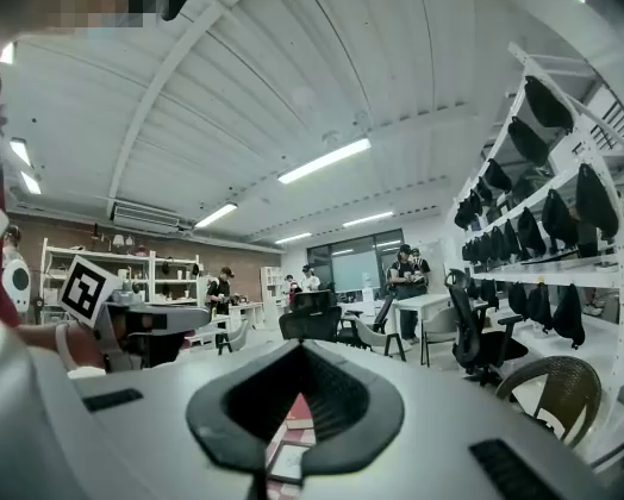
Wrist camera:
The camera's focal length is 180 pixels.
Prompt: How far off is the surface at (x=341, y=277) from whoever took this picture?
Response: roughly 470.1 cm

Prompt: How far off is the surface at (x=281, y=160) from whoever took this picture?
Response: roughly 236.5 cm

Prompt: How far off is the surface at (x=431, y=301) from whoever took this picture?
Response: roughly 201.0 cm

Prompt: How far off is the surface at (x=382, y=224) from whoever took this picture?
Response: roughly 451.1 cm

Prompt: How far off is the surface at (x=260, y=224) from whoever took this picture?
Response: roughly 467.2 cm

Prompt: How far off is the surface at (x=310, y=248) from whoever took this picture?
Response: roughly 491.8 cm

